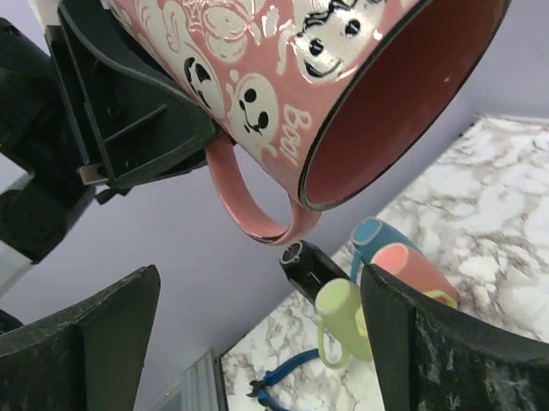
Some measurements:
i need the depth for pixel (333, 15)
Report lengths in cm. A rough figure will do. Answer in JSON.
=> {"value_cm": 9}
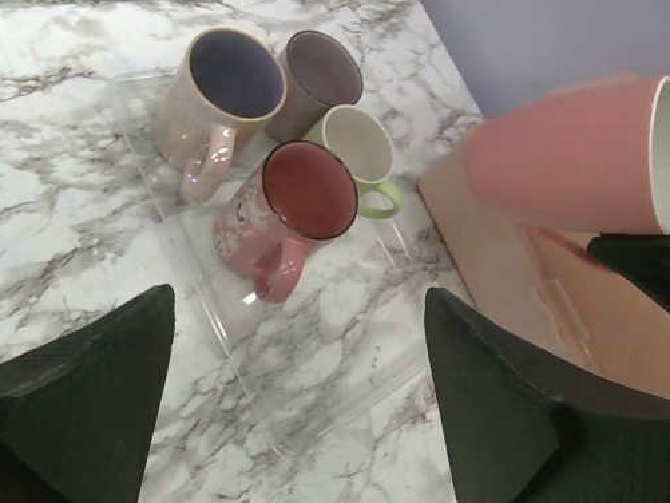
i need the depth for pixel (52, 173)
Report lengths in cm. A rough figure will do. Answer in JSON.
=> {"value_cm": 43}
